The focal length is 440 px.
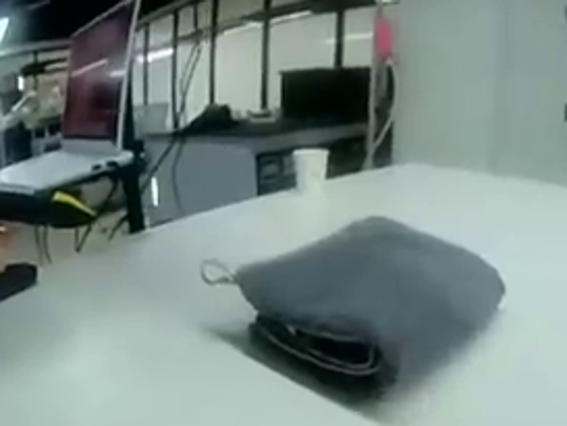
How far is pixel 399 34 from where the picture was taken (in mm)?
2802

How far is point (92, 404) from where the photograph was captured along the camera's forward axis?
0.974 ft

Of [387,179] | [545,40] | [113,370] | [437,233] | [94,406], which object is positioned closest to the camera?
[94,406]

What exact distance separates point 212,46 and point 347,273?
18.105 feet

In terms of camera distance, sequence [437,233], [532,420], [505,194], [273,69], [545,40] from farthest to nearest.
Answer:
[273,69]
[545,40]
[505,194]
[437,233]
[532,420]

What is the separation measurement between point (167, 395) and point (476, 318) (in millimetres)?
254

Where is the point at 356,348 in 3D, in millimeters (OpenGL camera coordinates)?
(48, -93, -291)

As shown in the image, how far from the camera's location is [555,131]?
7.615 feet

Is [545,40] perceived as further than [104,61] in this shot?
Yes

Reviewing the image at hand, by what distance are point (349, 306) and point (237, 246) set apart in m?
0.337

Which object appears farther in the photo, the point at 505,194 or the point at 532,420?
the point at 505,194

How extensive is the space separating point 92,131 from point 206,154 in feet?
6.368

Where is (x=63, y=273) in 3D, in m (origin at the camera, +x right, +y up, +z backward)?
(-0.327, -0.073, -0.577)

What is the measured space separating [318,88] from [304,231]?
3.513 m

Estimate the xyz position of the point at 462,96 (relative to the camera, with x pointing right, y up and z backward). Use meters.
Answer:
(1.116, 0.786, -2.622)

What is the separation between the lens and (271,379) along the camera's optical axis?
1.034 ft

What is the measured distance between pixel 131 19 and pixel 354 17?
3668 mm

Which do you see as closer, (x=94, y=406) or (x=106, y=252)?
(x=94, y=406)

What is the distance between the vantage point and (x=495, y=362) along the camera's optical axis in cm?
30.0

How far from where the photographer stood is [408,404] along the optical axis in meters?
0.269

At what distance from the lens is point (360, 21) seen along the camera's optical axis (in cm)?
379.2

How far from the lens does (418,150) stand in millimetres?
2905

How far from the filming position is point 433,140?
2.819 metres
